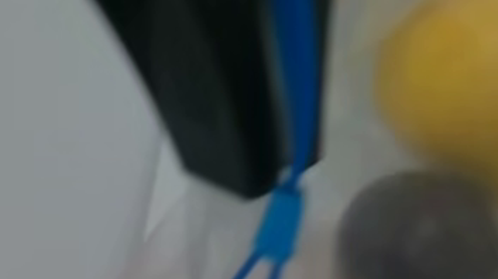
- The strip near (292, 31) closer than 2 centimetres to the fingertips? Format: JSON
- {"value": false}
